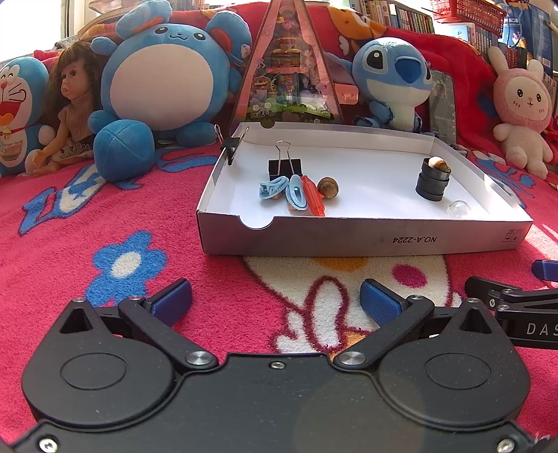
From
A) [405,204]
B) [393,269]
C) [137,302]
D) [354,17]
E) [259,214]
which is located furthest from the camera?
[354,17]

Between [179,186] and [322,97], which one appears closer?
[179,186]

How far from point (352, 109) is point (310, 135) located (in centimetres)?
10.6

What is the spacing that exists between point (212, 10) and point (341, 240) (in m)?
0.431

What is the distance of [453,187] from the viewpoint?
27.0cm

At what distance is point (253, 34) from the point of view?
1.116ft

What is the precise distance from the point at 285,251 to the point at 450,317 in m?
0.111

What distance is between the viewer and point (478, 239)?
0.166 meters

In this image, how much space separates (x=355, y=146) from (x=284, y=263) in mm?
247

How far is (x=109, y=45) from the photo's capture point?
0.257m

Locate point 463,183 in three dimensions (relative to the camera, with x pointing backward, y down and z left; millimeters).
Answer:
(-274, -47, -243)

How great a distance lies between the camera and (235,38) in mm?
319

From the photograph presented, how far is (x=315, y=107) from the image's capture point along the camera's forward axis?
36.7cm

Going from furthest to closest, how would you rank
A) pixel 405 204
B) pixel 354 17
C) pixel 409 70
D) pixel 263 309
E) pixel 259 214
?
1. pixel 354 17
2. pixel 409 70
3. pixel 405 204
4. pixel 259 214
5. pixel 263 309

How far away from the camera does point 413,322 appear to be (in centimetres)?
7.3

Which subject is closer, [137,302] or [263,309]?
[137,302]

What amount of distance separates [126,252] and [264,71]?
1.041ft

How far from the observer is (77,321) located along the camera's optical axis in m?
0.071

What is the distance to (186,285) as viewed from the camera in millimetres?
135

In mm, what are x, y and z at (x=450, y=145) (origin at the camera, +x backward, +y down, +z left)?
(-417, -146, -343)

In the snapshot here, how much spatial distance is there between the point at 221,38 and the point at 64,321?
1.327ft

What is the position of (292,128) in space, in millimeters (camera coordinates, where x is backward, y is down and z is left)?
(-342, -125, -21)

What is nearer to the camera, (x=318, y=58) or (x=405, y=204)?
(x=405, y=204)
